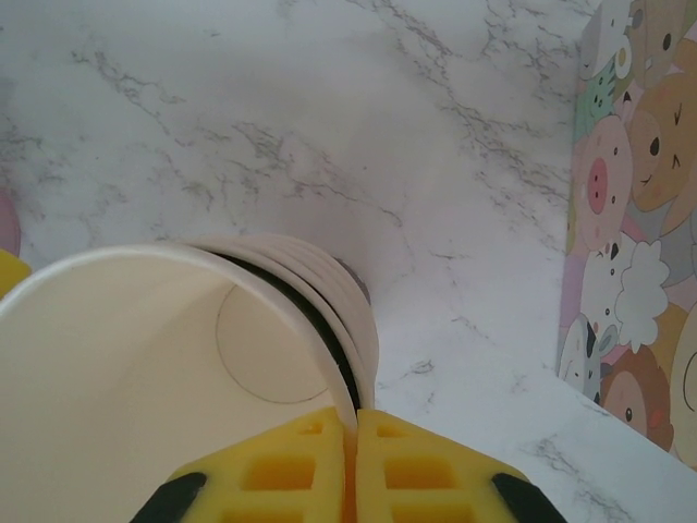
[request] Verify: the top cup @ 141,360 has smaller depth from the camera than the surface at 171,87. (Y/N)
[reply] Y
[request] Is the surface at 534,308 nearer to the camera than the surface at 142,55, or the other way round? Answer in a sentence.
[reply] Out of the surface at 142,55 and the surface at 534,308, closest to the camera is the surface at 534,308.
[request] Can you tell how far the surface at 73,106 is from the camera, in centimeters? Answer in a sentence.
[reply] The surface at 73,106 has a depth from the camera of 31 cm.
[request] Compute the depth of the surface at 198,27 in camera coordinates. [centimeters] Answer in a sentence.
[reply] In this image, the depth of the surface at 198,27 is roughly 30 cm.
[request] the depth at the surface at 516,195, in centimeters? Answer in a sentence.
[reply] The image puts the surface at 516,195 at a depth of 26 cm.
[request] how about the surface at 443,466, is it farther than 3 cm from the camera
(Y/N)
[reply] Y
